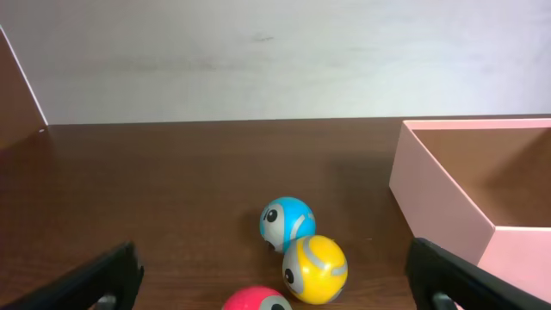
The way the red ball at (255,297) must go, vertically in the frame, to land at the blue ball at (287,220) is up.
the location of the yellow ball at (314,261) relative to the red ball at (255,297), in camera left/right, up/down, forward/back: 47 millimetres right, 16 millimetres up and 28 millimetres forward
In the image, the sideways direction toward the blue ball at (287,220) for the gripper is right.
